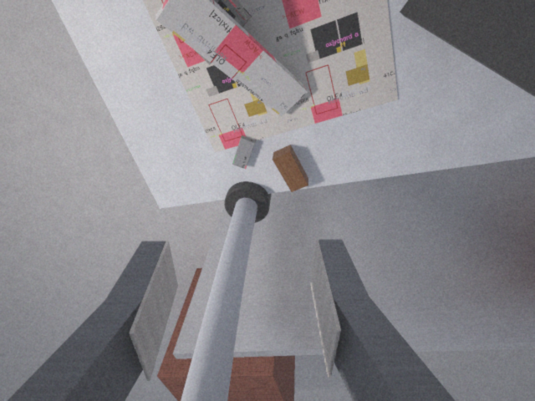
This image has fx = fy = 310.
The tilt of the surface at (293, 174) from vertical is 90°.
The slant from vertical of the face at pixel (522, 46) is 31°.
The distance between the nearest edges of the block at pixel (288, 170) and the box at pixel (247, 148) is 37 millimeters.
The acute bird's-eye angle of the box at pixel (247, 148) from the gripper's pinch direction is 71°.
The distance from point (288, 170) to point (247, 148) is 82 millimeters.
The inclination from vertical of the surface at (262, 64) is 67°.
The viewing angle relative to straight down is 36°.
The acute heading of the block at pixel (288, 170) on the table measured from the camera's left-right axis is 61°.
